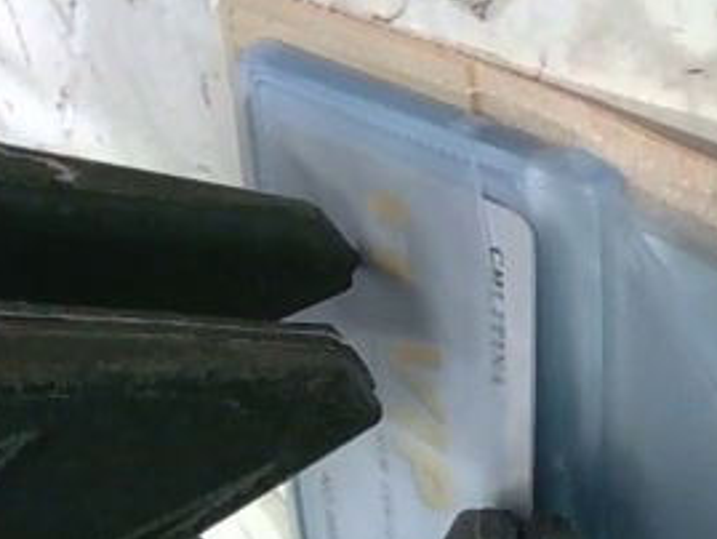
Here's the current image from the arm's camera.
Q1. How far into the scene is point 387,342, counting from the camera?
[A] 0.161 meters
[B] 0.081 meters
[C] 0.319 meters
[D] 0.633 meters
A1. A

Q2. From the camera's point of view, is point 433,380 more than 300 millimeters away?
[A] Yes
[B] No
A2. B

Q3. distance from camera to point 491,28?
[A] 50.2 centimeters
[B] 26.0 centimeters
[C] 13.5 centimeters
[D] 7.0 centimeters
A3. C

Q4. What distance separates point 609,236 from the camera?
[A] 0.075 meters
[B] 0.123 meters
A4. B

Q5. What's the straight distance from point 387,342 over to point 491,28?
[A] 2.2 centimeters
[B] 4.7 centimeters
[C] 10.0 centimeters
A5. B

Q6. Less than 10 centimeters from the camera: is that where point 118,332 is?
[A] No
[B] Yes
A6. A

